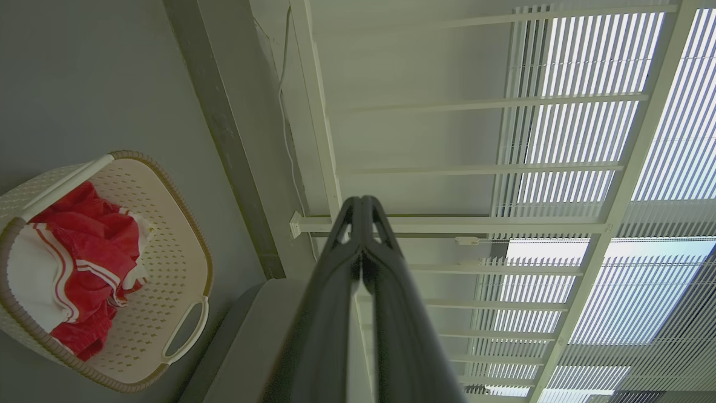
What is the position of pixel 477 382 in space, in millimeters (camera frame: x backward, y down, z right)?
(-1424, 859, 566)

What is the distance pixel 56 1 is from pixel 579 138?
1.139m

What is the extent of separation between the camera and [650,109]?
686mm

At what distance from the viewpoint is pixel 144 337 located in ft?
1.414

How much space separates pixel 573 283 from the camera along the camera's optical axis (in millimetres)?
1056

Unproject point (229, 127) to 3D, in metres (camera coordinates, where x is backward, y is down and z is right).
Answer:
(-0.701, -0.181, -0.312)

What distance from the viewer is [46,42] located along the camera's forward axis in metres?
0.358

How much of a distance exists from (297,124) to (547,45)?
2.596 ft

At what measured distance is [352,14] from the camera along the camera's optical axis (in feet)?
2.756

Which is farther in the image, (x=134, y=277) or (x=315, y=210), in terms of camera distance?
(x=315, y=210)

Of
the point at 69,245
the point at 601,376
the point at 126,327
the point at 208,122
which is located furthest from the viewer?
the point at 601,376

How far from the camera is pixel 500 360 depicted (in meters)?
1.309

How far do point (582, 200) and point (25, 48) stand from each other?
1306mm

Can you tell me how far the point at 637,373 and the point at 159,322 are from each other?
6.776ft

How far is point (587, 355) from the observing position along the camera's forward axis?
1.408 metres

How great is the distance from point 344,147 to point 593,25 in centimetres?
79.5

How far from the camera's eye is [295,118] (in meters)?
1.052

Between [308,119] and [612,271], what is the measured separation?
1293mm

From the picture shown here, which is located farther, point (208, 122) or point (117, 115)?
point (208, 122)

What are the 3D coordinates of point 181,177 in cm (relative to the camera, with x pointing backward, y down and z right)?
(-61.7, -5.2, -37.9)

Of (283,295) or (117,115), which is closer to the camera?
(117,115)

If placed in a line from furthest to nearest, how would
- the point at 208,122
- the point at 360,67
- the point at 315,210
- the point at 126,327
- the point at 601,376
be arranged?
the point at 601,376 → the point at 315,210 → the point at 360,67 → the point at 208,122 → the point at 126,327

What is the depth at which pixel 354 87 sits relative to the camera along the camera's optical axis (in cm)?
98.6
